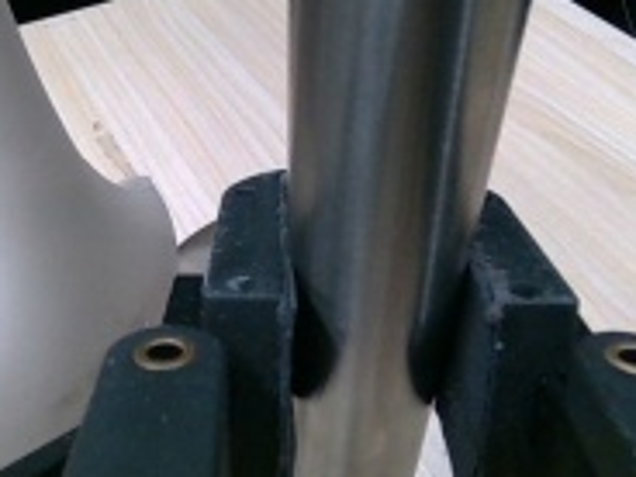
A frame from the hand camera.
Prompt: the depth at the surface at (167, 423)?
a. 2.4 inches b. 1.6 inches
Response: a.

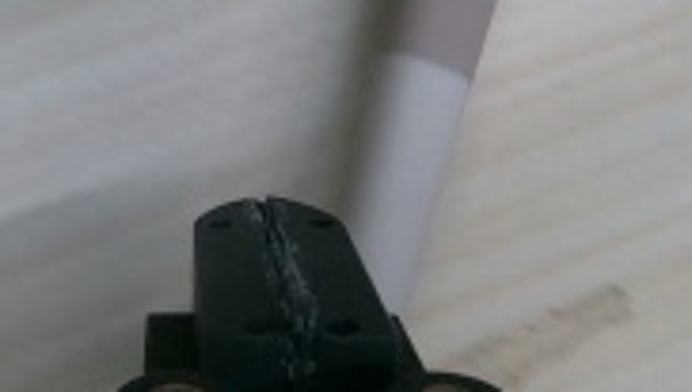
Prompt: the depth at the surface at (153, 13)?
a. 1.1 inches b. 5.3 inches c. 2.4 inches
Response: b.

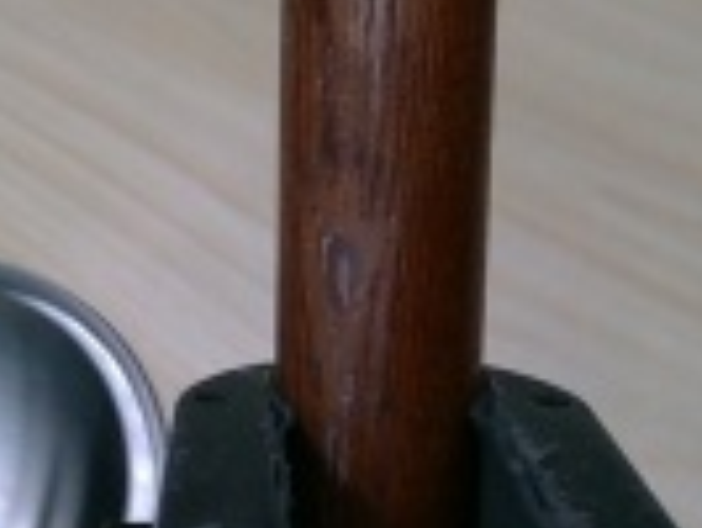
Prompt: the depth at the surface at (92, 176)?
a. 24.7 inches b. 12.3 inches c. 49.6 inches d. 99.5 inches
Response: b.

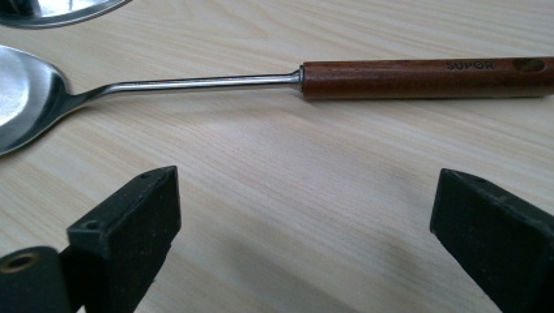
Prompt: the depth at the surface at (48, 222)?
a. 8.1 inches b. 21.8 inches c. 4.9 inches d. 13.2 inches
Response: c.

